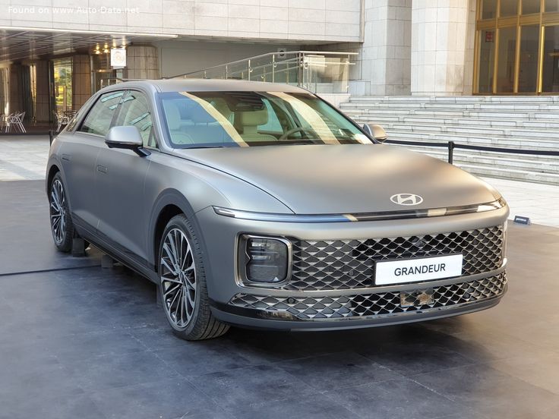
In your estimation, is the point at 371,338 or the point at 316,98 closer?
the point at 371,338

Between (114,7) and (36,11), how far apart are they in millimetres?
2934

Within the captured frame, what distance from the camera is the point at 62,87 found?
43031 millimetres

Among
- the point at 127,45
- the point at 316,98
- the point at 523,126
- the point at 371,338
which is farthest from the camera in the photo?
the point at 127,45

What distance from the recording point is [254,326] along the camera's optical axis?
4.04 metres

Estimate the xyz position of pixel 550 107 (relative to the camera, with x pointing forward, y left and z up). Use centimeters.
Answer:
(1805, -649, 245)

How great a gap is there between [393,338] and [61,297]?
2543 millimetres

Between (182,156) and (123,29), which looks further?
(123,29)

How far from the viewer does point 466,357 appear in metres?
4.36

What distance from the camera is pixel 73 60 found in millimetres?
40688

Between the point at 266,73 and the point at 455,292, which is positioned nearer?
the point at 455,292

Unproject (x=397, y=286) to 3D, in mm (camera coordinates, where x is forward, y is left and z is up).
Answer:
(3986, -625, -408)

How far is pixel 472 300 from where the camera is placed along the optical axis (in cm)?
429

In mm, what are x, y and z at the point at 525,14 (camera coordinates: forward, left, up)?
(27859, -9117, 7235)

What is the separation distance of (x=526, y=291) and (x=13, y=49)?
3282 cm

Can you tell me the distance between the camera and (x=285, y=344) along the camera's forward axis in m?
4.58

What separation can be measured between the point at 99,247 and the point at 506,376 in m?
3.45

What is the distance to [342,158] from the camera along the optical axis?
4777 millimetres

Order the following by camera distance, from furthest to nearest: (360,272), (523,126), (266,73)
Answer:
1. (266,73)
2. (523,126)
3. (360,272)

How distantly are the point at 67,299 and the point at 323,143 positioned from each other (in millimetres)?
2219

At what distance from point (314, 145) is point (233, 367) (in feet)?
5.76

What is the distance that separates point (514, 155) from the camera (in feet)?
53.9

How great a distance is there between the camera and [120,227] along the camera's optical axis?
5473mm
